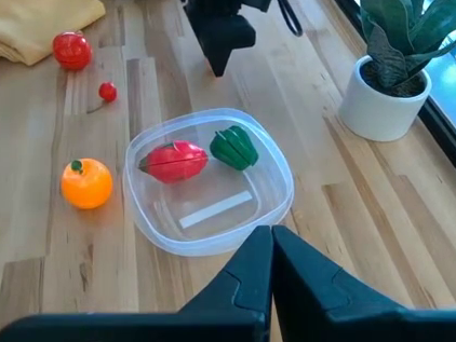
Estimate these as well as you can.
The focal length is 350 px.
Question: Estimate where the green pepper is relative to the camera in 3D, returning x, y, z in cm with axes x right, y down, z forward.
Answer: [-0.6, -3.5, 40.7]

